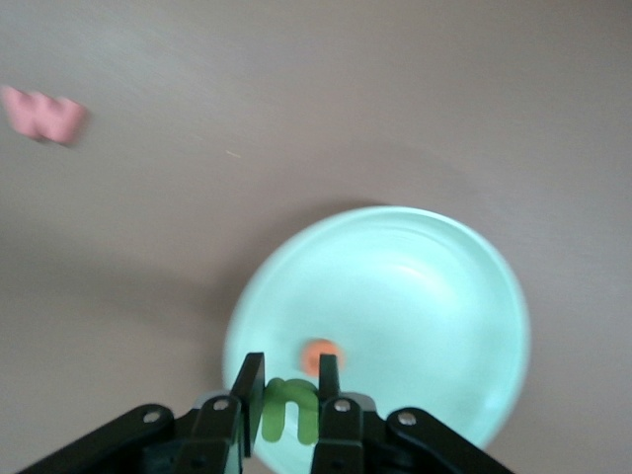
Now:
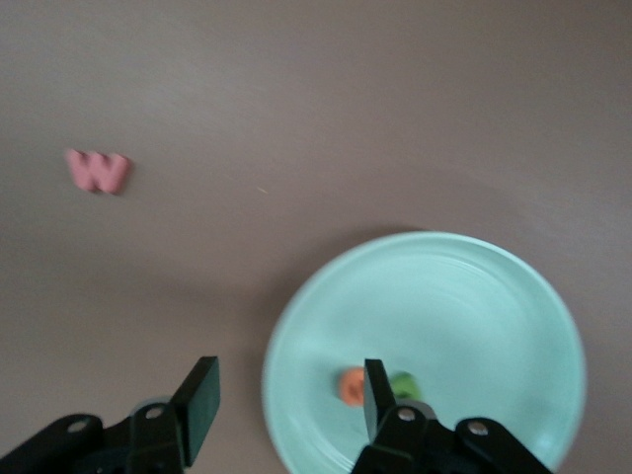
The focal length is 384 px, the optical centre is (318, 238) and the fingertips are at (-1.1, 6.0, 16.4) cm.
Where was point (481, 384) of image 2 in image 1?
[431, 356]
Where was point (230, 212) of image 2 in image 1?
[195, 175]
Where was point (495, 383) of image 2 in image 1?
[444, 355]
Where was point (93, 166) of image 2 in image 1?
[38, 110]
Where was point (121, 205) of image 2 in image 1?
[72, 159]
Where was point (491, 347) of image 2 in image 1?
[443, 320]
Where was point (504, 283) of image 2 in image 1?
[460, 259]
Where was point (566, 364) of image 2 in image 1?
[510, 336]
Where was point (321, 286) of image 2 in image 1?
[289, 258]
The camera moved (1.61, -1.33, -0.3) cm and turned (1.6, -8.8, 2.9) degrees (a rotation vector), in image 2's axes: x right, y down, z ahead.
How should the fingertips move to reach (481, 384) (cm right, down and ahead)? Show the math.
In image 1: (431, 356)
Lens distortion: small
Without the rotation = (431, 356) rotated by (-1.6, 8.8, -2.9) degrees = (507, 368)
Disparity in x = 507 - 481 = 26 px
Pixels from centre = 507 - 318 = 189 px
Depth = (focal length * move right - pixels from centre * move ahead) / disparity = (384 * 1.61 - 189 * (-0.3)) / 26 = (618.24 - (-56.7)) / 26 = 674.94 / 26 = 26.0 cm
Right of the camera: about 11.2 cm
Down from the camera: about 10.0 cm
Offset = (right, down, depth) - fingertips = (11.2, 10.0, 26.0) - (-1.1, 6.0, 16.4) = (12.3, 4.0, 9.6) cm
Between the fingers? no
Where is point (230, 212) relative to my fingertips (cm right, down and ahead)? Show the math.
In image 1: (195, 175)
Lens distortion: small
Without the rotation = (195, 175) rotated by (-1.6, 8.8, -2.9) degrees = (255, 193)
Disparity in x = 255 - 230 = 25 px
Pixels from centre = 255 - 318 = -63 px
Depth = (focal length * move right - pixels from centre * move ahead) / disparity = (384 * 1.61 - (-63) * (-0.3)) / 25 = (618.24 - 18.9) / 25 = 599.34 / 25 = 24.0 cm
Right of the camera = (x - centre x) * depth / focal length = (230 - 318) * 24.0 / 384 = -5.5 cm
Down from the camera = (y - centre y) * depth / focal length = (212 - 238) * 24.0 / 384 = -1.6 cm
Offset = (right, down, depth) - fingertips = (-5.5, -1.6, 24.0) - (-1.1, 6.0, 16.4) = (-4.4, -7.6, 7.6) cm
Between the fingers? no
